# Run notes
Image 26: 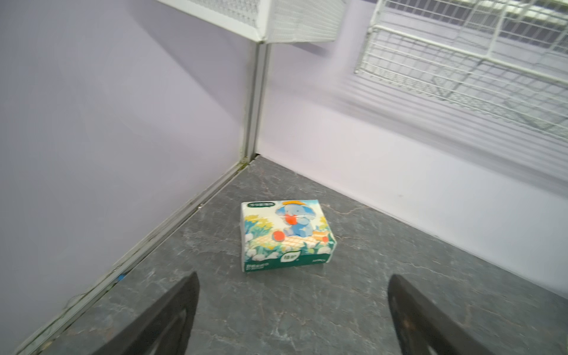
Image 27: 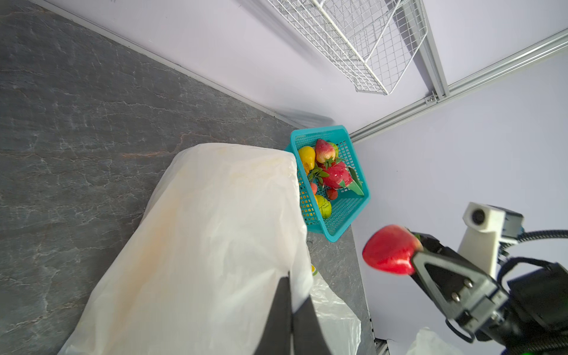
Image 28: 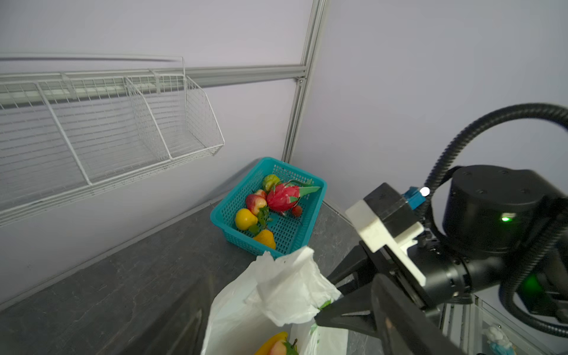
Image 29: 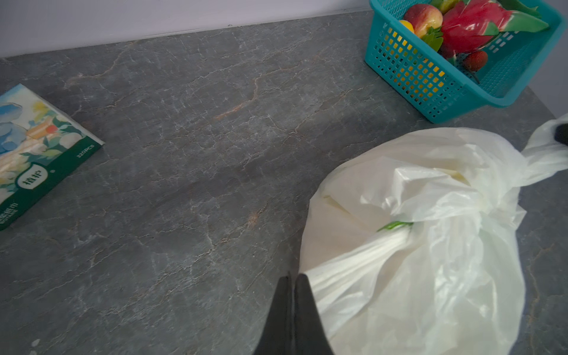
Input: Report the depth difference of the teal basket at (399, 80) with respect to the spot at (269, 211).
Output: The teal basket at (399, 80) is farther by 3.4 inches.
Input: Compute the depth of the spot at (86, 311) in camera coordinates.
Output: 9.0 inches from the camera.
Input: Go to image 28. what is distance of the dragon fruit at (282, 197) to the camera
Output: Around 25.8 inches.
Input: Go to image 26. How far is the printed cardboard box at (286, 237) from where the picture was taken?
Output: 11.5 inches, roughly.
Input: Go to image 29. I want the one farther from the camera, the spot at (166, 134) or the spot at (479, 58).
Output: Looks like the spot at (479, 58).
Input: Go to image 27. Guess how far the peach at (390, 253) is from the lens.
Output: Looks like 9.5 inches.
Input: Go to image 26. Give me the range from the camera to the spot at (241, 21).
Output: It's about 5.7 inches away.
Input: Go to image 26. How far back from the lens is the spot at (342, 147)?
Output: The camera is 18.6 inches from the spot at (342, 147).
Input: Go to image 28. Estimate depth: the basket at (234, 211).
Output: Looks like 24.3 inches.
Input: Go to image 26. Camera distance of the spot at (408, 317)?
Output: Looks like 3.0 inches.
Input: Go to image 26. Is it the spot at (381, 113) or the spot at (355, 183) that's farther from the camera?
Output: Farther: the spot at (355, 183)
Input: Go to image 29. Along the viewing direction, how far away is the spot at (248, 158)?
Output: The depth is 12.4 inches.
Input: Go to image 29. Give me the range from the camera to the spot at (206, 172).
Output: 11.8 inches or so.
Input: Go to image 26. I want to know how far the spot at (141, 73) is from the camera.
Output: Close to 9.0 inches.
